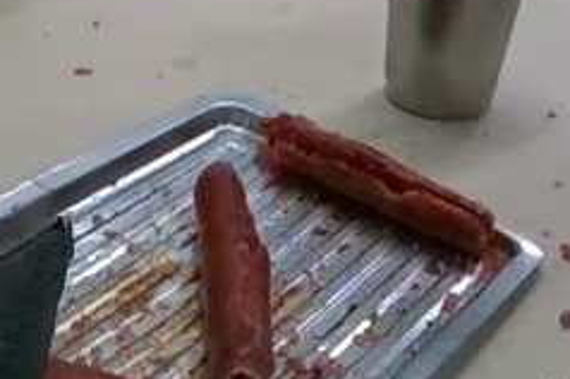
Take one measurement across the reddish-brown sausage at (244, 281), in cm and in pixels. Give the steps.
Actual size ~ 1.8 cm
Edges: (204, 285), (269, 279)
Apparent size = sqrt((269 - 204)**2 + (285 - 279)**2) = 65 px
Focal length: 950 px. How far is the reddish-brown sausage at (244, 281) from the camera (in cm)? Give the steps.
Depth = focal length * actual size / apparent size = 950 * 1.8 / 65 = 26.3 cm
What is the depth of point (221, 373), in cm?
23.5
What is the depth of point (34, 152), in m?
0.338
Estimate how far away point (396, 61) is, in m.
0.404
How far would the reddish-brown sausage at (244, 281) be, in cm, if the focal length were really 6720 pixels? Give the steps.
Depth = focal length * actual size / apparent size = 6720 * 1.8 / 65 = 186.1 cm
